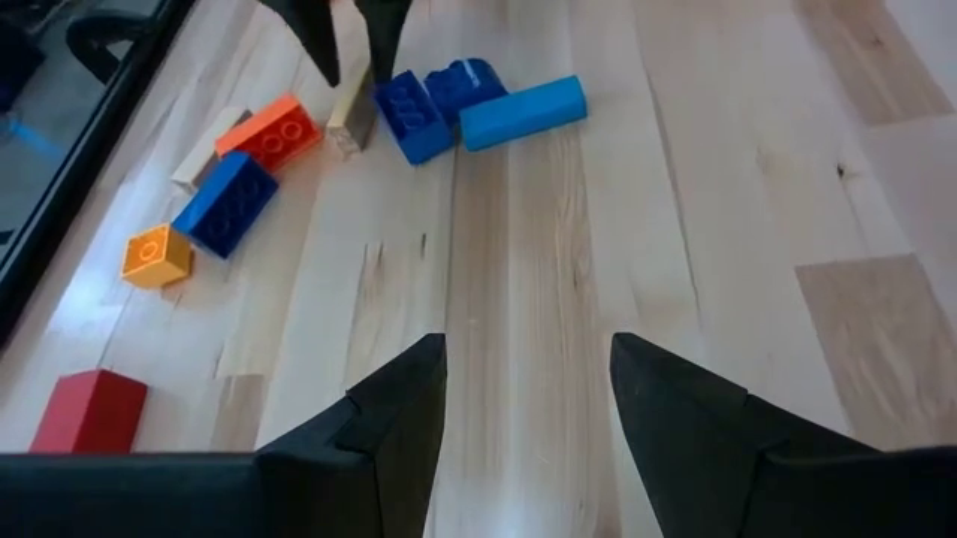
If you reflected this image in a mirror held along its bottom edge, would the reflection show the orange block at 277,133 to the left or right of the small red block at 94,405? Right
If someone named the wrong side of the orange block at 277,133 for the small red block at 94,405 from the camera's view, which side would the error say: right or left? Right
If objects in the photo were listed from top to bottom, which of the light blue bar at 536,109 or the small red block at 94,405 would come later? The small red block
